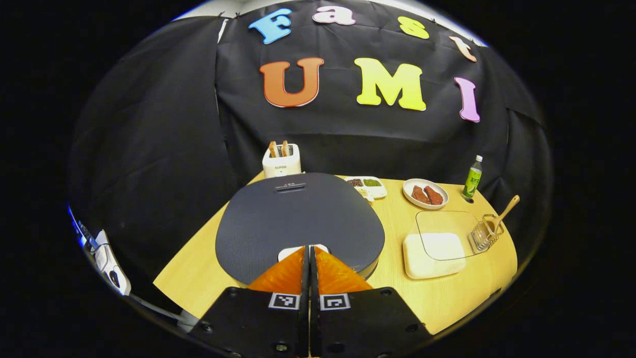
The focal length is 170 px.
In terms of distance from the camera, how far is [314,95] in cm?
65.2

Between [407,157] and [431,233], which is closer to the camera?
[431,233]

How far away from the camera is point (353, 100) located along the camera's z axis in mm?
647

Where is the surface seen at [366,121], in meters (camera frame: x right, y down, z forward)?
(0.225, -0.300, 0.686)

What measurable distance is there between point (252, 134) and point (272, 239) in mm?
747

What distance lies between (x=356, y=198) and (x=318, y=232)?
0.260 ft

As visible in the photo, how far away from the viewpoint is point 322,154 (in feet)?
2.570

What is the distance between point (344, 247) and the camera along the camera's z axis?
146 mm

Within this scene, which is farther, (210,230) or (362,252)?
(210,230)

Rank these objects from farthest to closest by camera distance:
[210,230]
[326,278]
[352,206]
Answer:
[210,230] > [352,206] > [326,278]

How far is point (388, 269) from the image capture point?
0.278 m

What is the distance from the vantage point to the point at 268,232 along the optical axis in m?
0.163

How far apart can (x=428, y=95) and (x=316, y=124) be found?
59.4 cm

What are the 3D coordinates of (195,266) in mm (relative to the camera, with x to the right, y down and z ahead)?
(-304, 244, 258)

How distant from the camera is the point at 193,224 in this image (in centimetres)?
66.1

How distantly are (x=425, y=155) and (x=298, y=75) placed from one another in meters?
0.765

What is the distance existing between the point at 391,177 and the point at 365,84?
54.1cm

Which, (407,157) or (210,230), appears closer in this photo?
(210,230)

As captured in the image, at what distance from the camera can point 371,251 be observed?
0.140 meters

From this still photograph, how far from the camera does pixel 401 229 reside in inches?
15.43

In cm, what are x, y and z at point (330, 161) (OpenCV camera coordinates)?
(6.2, -9.7, 79.7)

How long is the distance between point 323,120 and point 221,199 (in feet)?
2.386

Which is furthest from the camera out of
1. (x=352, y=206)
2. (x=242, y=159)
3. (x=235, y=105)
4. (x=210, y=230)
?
(x=242, y=159)
